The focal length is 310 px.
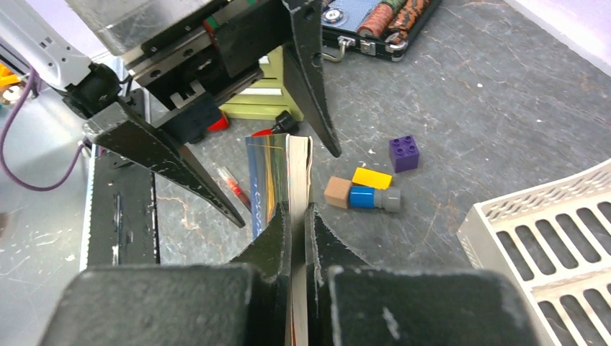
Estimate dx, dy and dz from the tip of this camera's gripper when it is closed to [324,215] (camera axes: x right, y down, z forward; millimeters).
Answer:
(30, 41, 283)

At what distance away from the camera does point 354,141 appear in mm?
483

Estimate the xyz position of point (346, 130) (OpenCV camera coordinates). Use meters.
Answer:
(0.067, -0.070, 0.497)

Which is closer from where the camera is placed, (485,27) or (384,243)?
(384,243)

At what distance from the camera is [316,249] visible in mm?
89

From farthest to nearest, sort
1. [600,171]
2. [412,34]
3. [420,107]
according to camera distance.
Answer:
[412,34] → [420,107] → [600,171]

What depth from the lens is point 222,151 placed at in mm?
535

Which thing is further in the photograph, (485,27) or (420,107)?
(485,27)

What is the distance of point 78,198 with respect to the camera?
552mm

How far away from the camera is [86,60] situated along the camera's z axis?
48.1 centimetres

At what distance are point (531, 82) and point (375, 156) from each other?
0.261m

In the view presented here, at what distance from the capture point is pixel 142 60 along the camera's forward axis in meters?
0.155

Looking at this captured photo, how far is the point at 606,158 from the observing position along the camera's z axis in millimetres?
386

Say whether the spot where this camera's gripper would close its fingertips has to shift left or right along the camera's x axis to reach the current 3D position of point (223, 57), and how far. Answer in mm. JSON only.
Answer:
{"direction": "left", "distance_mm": 43}

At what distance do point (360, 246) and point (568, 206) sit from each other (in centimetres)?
24.6

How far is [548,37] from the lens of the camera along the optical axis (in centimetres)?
49.9

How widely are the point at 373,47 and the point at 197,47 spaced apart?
1.438ft

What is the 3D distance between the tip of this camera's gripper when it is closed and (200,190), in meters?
0.086

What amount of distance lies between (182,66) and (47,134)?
0.687m

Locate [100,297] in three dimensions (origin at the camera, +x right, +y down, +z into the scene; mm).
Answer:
(-21, 13, 32)

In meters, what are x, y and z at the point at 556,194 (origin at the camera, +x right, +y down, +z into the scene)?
(0.273, 0.023, 0.333)

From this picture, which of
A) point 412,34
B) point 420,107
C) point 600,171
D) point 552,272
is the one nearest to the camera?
point 600,171

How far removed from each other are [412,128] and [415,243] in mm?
178

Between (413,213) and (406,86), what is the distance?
0.226 m

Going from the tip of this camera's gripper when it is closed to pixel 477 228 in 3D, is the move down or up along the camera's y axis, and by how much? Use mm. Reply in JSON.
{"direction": "down", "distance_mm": 39}

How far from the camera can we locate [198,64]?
7.43 inches

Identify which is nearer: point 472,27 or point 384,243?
point 384,243
